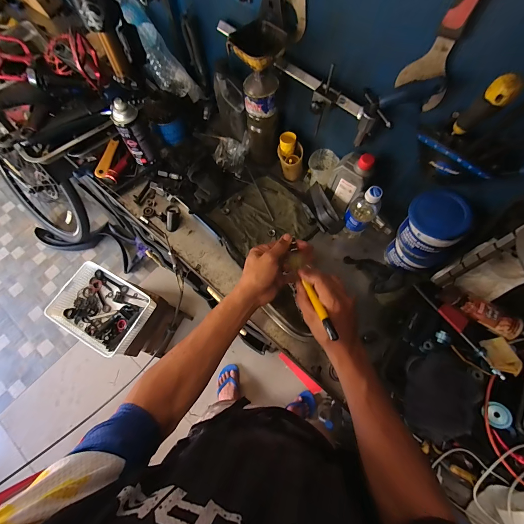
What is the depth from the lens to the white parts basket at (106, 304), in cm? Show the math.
Edges: (63, 285), (137, 334)
True span across the view ≈ 34.2 cm
Span in pixels = √((137 - 63)² + (334 - 285)²) = 89 px
Focal length ≈ 270 px
Distance from the camera = focal length × true span / span in pixels = 270 × 34.2 / 89 = 103.8 cm
